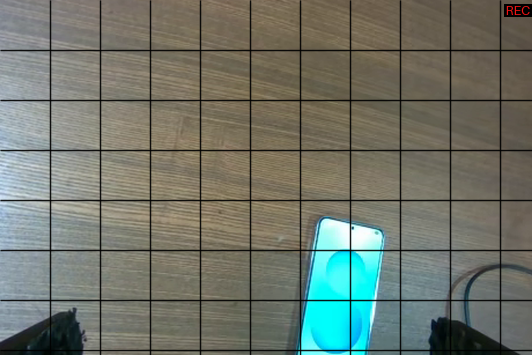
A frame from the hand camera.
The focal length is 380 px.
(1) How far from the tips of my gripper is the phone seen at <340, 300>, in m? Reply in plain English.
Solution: The phone seen at <340, 300> is 0.263 m away.
